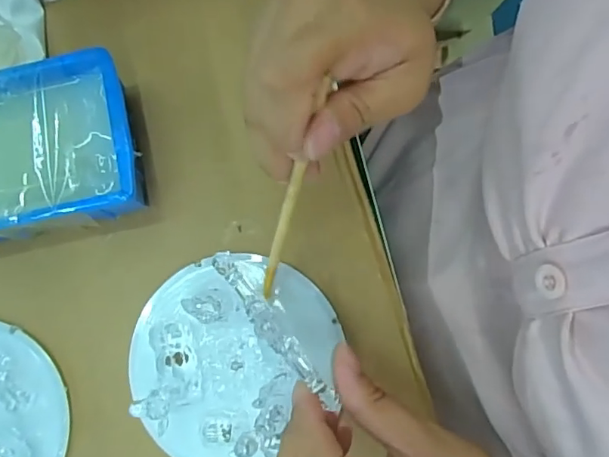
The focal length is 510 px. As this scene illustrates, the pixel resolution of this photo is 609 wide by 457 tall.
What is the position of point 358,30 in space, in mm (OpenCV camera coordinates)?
(19, -69, 182)

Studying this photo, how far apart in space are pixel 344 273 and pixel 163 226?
12.1 cm

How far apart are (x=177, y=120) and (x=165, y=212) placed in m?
0.06

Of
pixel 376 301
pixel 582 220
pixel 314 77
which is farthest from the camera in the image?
pixel 376 301

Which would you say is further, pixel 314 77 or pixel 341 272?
pixel 341 272

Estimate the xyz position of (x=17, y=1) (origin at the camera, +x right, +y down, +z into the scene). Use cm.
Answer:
(-19.8, -15.7, 33.9)

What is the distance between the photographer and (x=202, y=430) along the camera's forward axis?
0.29 metres

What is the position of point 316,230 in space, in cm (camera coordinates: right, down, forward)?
(0.7, 0.1, 32.1)

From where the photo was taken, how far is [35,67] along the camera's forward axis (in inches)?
11.40

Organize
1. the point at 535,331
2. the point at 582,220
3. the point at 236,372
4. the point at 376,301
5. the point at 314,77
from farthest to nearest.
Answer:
the point at 376,301 > the point at 236,372 > the point at 535,331 > the point at 582,220 > the point at 314,77

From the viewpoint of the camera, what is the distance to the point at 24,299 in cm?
31.6

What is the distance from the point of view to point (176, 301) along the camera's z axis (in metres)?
0.31

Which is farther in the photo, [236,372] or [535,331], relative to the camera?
[236,372]

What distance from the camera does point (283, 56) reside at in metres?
0.18

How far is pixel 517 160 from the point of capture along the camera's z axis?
0.24 metres

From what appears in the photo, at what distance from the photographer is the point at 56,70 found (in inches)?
11.51

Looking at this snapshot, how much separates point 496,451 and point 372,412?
0.19m

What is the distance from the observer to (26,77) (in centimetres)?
29.0

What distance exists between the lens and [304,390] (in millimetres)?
219

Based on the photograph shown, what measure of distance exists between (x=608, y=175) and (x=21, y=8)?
1.199ft

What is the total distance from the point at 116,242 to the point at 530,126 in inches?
9.71

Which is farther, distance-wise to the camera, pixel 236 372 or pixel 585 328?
pixel 236 372

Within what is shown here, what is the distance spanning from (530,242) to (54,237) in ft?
0.92
